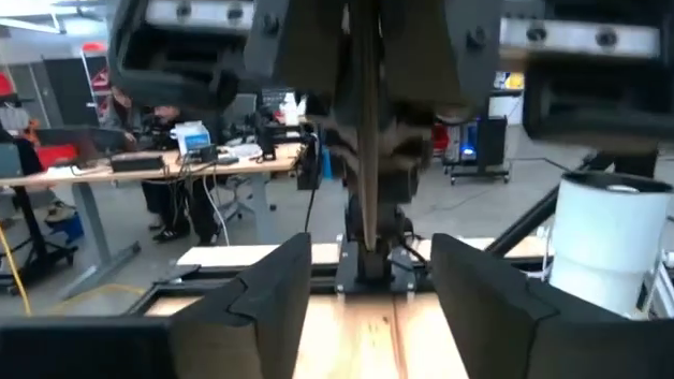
(1) Which is nearer in depth, the spot at (46, 140) or the spot at (580, 288)?
Solution: The spot at (580, 288).
(2) Distance from camera to the spot at (663, 256): does it exceed 0.28 meters? Reply YES or NO.
Solution: YES.
(3) Who's farther from the camera here, the spot at (87, 136) or the spot at (92, 93)?
Solution: The spot at (92, 93).
(4) What's the distance from my viewpoint to the spot at (187, 128)?
Solution: About 2.18 meters.
(5) How far off is the spot at (348, 151) from whoever took this picture?
Solution: About 0.17 meters.
